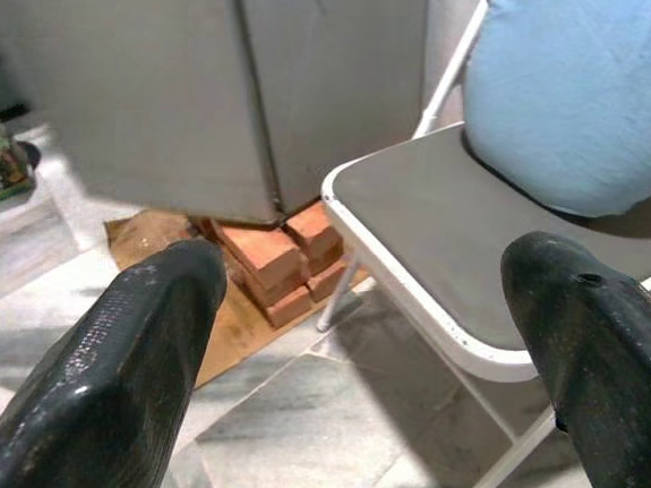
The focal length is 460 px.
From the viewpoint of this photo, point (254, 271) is 88.8 centimeters away.
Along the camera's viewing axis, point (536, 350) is 8.9 centimeters out.
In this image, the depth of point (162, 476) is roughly 7.7 centimeters.
